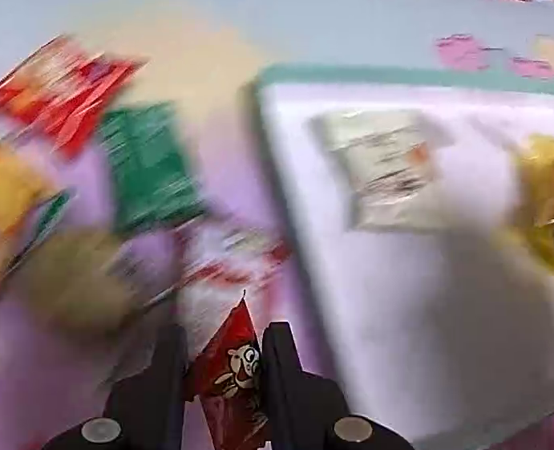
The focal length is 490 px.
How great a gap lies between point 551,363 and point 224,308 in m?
0.193

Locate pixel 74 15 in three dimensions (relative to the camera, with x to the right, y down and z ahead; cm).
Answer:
(-14.6, -15.5, 31.8)

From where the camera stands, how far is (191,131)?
28.1 cm

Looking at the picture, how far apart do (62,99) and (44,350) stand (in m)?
0.128

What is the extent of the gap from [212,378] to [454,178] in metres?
0.245

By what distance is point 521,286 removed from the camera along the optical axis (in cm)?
27.1

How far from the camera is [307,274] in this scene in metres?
0.235

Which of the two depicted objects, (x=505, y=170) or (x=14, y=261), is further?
(x=505, y=170)

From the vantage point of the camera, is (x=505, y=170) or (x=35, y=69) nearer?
(x=35, y=69)

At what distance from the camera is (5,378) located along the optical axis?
0.603 ft

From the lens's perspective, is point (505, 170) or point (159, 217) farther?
point (505, 170)

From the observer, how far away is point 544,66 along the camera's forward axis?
0.423m

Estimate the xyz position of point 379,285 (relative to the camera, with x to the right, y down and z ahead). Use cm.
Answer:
(5.3, 3.1, 25.1)

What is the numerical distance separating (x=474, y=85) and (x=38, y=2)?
0.340 m

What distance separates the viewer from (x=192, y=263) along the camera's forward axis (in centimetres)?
20.6

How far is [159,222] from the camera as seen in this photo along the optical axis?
0.741ft

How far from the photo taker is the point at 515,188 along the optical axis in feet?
1.041
